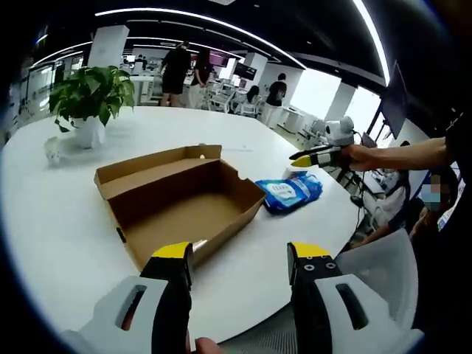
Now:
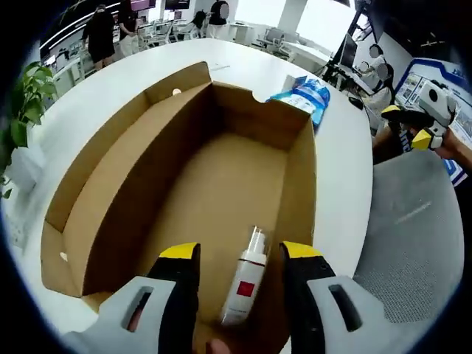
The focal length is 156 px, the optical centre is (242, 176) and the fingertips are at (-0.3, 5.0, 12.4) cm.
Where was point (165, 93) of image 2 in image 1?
[196, 154]
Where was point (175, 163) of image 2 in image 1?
[183, 192]
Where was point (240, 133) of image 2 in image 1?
[227, 196]
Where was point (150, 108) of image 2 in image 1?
[183, 159]
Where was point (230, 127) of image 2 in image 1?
[226, 190]
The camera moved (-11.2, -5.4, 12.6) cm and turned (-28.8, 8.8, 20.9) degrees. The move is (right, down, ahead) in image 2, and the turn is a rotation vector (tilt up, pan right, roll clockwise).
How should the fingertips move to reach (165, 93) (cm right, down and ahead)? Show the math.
In image 1: (196, 154)
Lens distortion: too large to triangulate
Depth ≈ 22.7 cm
Right of the camera ≈ -13.7 cm
Down from the camera ≈ -14.9 cm
Offset = (right, down, depth) - fingertips = (-13.7, -14.9, 22.7) - (-0.3, 5.0, 12.4) = (-13.4, -19.9, 10.3) cm
Between the fingers? no
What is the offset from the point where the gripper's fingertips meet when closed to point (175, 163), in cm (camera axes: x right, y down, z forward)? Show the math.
In image 1: (183, 192)
Lens distortion: small
Corrected for the turn = (183, 192) rotated by (28.8, -8.8, -20.9) degrees = (146, 138)
Shift in x = 146 - 175 = -29 px
Pixels from centre = 146 - 242 = -96 px
Depth = (focal length * move right - pixels from centre * move ahead) / shift = (156 * (-11.2) - (-96) * 12.6) / (-29) = (-1747.2 - (-1209.6)) / (-29) = -537.6 / (-29) = 18.5 cm
Right of the camera ≈ -8.5 cm
Down from the camera ≈ -1.6 cm
Offset = (right, down, depth) - fingertips = (-8.5, -1.6, 18.5) - (-0.3, 5.0, 12.4) = (-8.2, -6.6, 6.1) cm
Between the fingers? no
